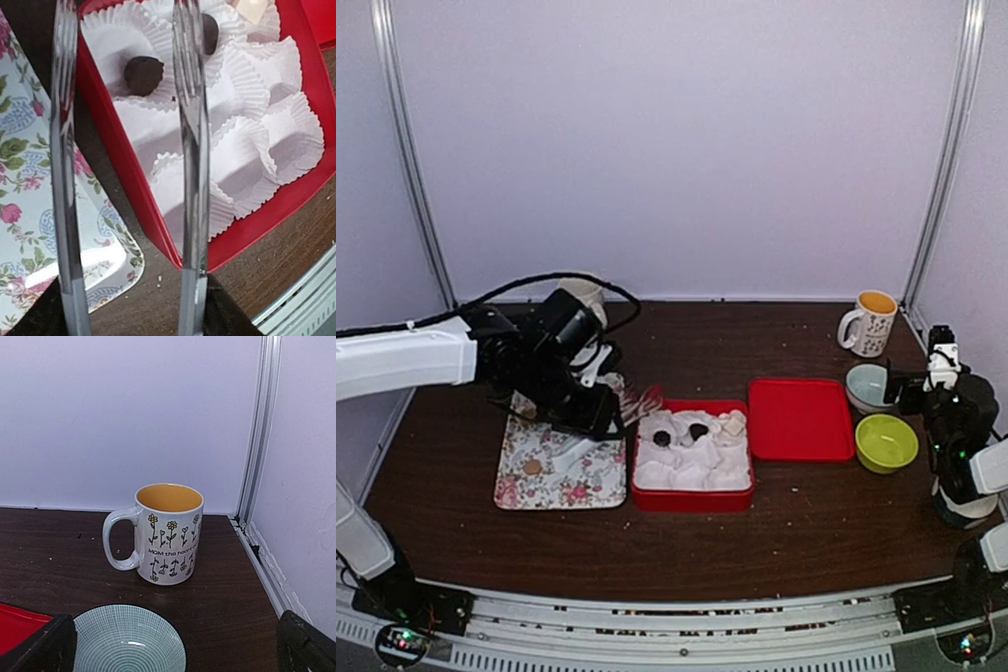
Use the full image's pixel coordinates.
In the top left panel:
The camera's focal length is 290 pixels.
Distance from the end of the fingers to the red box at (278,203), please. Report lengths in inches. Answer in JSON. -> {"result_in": 6.5}
